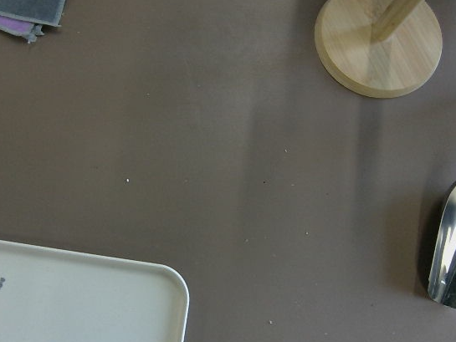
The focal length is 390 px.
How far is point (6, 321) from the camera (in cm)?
38.5
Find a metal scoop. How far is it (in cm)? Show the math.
Location: (449, 281)
Endpoints: (449, 192), (449, 306)
Apparent span = 306 − 192 = 114 px
Physical span ≈ 11.4 cm
Distance = focal length × physical span / apparent span = 390 × 11.4 / 114 = 39.0 cm
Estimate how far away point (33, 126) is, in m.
0.432
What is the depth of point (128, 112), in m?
0.437
